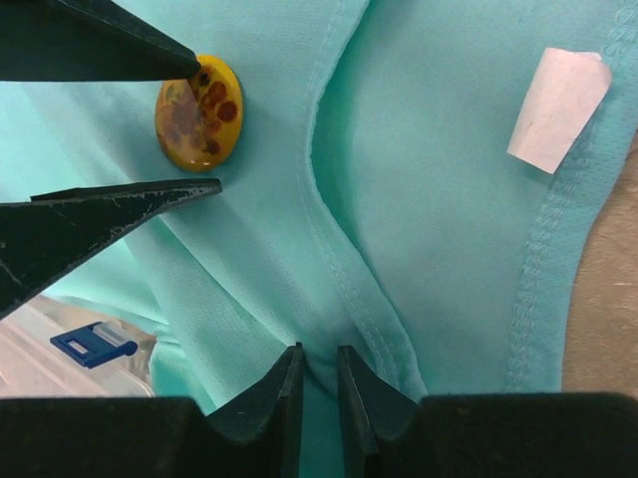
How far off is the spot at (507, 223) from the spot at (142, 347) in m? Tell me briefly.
Best guess: 0.160 m.
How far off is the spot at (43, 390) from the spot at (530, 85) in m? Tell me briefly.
Best guess: 0.239 m.
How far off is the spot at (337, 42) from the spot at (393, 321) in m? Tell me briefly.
Best guess: 0.090 m.
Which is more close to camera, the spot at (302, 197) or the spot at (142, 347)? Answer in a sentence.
That's the spot at (302, 197).
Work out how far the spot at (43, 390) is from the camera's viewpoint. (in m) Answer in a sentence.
It's 0.208 m away.
